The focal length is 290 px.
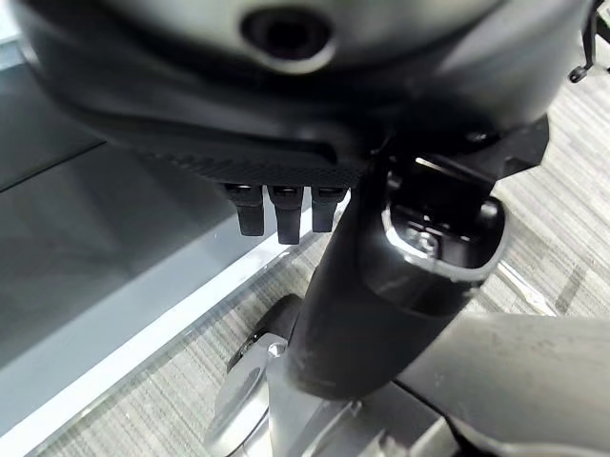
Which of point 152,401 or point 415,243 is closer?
point 415,243

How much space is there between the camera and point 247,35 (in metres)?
0.05

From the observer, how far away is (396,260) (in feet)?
0.21

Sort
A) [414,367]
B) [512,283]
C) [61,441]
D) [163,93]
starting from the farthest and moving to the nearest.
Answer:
[512,283], [61,441], [414,367], [163,93]

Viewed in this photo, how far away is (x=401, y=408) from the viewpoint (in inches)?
3.33

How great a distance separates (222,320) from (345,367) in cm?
53.6

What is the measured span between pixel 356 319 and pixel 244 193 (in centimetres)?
6.5

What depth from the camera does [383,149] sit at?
0.07 meters

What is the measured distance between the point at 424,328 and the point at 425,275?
1.8 centimetres

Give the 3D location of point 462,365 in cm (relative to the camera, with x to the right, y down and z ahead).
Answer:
(4.0, 3.5, 7.9)

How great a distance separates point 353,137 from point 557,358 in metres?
0.07

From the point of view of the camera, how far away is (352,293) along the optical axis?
0.244 ft

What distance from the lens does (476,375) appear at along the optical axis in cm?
7.5

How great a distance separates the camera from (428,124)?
0.06 meters

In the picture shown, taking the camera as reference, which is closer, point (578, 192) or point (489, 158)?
point (489, 158)

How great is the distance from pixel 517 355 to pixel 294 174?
7.4 cm

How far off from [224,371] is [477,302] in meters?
0.61

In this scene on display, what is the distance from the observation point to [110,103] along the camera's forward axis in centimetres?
5.5

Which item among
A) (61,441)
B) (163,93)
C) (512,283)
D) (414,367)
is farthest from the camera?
(512,283)

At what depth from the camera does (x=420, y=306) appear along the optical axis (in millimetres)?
67

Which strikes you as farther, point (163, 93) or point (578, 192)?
point (578, 192)

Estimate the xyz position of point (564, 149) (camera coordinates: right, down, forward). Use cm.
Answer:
(81.2, -29.7, 94.5)

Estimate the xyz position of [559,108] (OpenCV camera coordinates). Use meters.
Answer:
(0.848, -0.459, 1.004)
